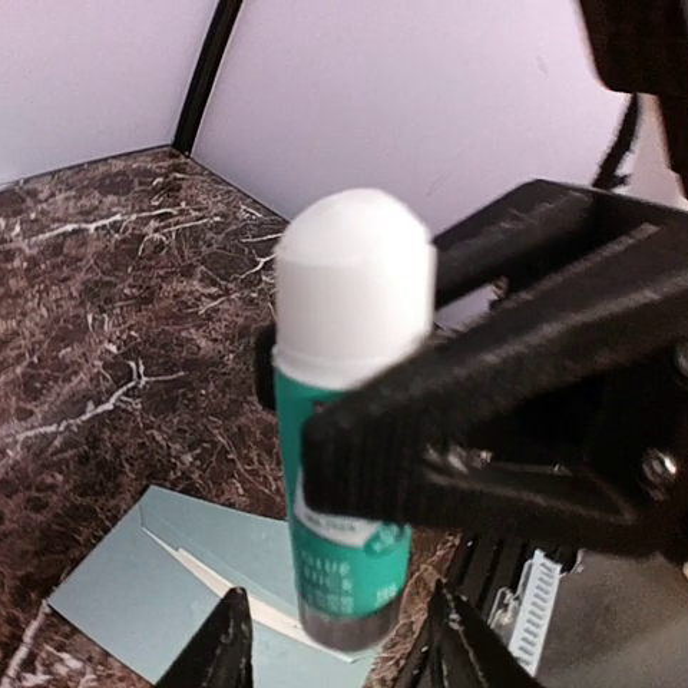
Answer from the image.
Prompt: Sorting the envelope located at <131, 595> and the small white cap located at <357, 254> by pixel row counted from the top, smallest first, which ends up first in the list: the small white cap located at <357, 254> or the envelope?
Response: the small white cap

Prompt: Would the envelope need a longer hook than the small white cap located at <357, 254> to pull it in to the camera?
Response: yes

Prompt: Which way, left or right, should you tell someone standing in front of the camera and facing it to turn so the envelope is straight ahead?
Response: right

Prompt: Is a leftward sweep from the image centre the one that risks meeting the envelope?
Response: yes

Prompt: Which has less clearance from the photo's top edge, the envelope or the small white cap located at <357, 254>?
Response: the small white cap

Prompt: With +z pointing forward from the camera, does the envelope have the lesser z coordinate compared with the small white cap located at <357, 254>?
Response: no

